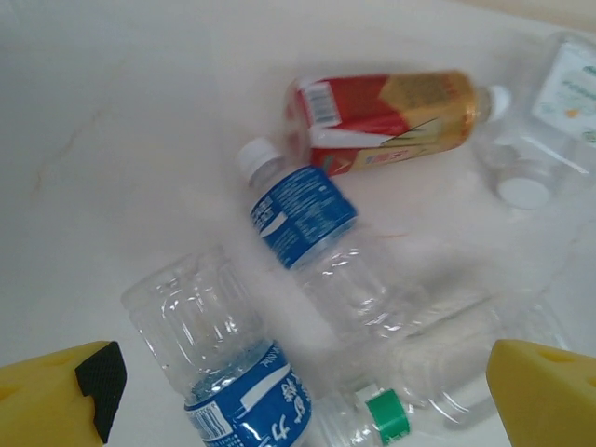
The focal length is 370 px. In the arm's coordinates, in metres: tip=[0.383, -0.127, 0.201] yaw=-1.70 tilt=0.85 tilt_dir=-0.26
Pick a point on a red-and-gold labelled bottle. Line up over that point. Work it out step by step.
Red-and-gold labelled bottle: at (392, 117)
Going straight down, the gripper lands at: (274, 366)
Error right in the picture ~ 0.080 m
Error up in the picture ~ 0.164 m
Picture right, in the arm's axes = (cos(yaw), sin(yaw)) = (cos(-1.70), sin(-1.70)) = (-0.129, -0.992)
Picture up, in the arm's axes = (-sin(yaw), cos(yaw)) = (0.992, -0.129)
Move = error right * picture right + error up * picture up = 0.080 * (-0.129, -0.992) + 0.164 * (0.992, -0.129) = (0.152, -0.101) m
New position = tip + move = (0.383, -0.127) + (0.152, -0.101) = (0.535, -0.228) m
Length of the move = sqrt(0.152**2 + (-0.101)**2) = 0.182 m
Lined up to begin with (within 0.02 m)? 0.182 >= 0.02, so no
